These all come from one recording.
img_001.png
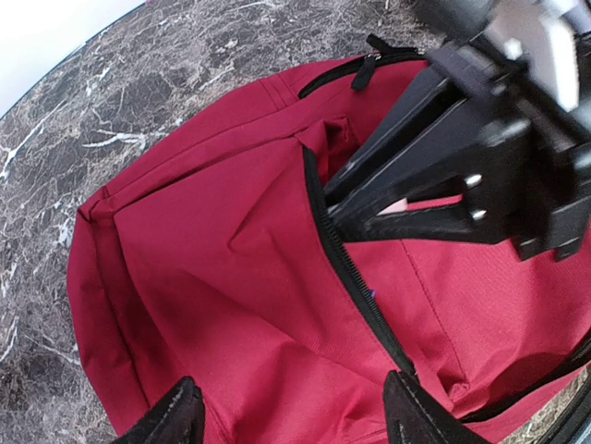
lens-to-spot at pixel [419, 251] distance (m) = 0.214
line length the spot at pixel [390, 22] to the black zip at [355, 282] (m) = 0.318
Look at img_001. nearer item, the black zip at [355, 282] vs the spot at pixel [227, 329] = black zip at [355, 282]
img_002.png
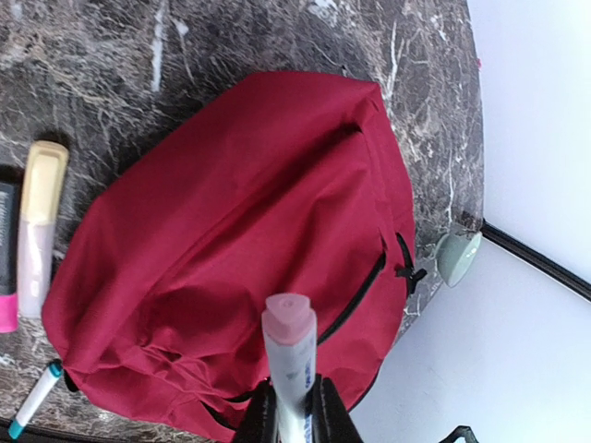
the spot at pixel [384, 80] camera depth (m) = 0.277
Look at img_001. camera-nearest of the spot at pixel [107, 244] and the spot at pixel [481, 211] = spot at pixel [481, 211]
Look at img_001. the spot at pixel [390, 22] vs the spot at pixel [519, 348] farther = spot at pixel [390, 22]
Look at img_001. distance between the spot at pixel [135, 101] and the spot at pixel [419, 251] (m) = 0.306
